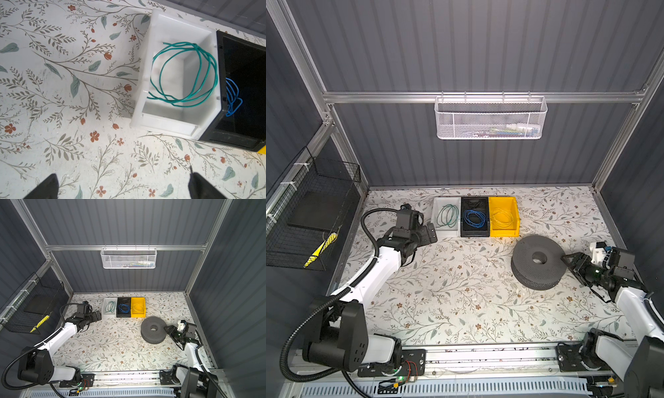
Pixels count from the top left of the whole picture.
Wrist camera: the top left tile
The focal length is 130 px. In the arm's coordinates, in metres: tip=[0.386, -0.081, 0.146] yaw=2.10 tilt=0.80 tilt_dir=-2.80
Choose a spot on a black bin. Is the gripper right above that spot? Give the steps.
Black bin: pixel (232, 142)
Going straight down, the gripper lands at: (107, 164)
Gap right in the picture ~ 0.216 m
Gap up in the picture ~ 0.032 m
Picture right, in the arm's axes = (cos(yaw), sin(yaw)) = (cos(2.10), sin(2.10)) = (-0.505, 0.863)
Picture up, in the arm's axes = (-sin(yaw), cos(yaw)) = (-0.863, -0.505)
Move = gap right * picture right + gap up * picture up = 0.216 * (-0.505, 0.863) + 0.032 * (-0.863, -0.505) = (-0.137, 0.170) m
Goal = tip + move = (0.386, -0.081) + (-0.137, 0.170) = (0.249, 0.089) m
Length of the move = sqrt((-0.137)**2 + 0.170**2) = 0.218 m
Lined up (within 0.02 m)? 0.218 >= 0.02, so no
